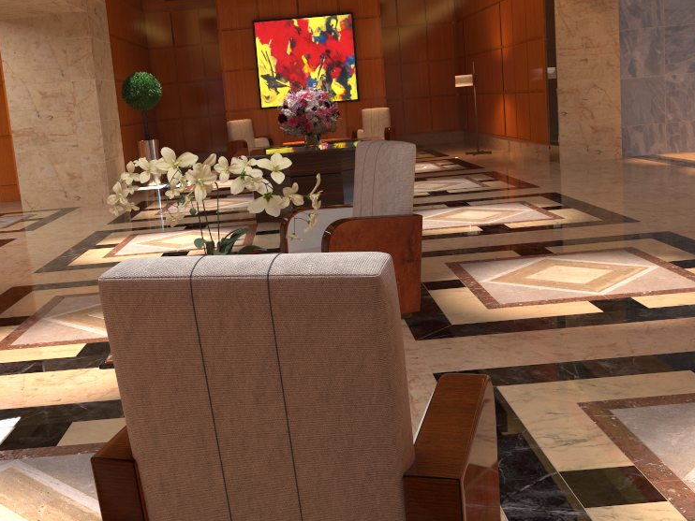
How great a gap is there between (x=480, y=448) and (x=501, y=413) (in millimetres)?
1542

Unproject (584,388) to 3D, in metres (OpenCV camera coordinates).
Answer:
(0.95, 0.51, 3.40)

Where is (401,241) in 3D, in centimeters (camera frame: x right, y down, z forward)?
(29, -10, 447)

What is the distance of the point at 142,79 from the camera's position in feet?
45.2

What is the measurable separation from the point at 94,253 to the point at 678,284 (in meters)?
4.99

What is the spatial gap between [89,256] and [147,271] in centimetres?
625

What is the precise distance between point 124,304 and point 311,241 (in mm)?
3434

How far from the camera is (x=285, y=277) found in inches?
55.0

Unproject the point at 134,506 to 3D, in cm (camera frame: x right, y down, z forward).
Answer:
(-42, 49, 164)

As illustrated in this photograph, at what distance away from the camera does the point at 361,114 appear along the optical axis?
1666cm

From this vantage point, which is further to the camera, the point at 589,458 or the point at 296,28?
the point at 296,28

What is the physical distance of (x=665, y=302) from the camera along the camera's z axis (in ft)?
15.0

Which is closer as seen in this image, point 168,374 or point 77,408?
point 168,374

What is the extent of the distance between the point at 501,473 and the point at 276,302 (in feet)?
5.13

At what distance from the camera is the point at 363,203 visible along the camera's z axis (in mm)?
4789

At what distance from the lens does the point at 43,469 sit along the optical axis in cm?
296

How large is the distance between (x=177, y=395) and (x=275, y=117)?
50.5 feet

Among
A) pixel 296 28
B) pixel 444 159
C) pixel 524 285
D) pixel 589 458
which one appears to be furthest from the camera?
pixel 296 28

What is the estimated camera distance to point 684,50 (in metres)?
12.3

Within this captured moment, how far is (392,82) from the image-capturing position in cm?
1875

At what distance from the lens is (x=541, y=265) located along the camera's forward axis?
5.69m

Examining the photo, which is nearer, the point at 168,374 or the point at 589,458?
the point at 168,374

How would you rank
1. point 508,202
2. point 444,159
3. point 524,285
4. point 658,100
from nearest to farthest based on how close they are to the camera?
point 524,285 < point 508,202 < point 658,100 < point 444,159
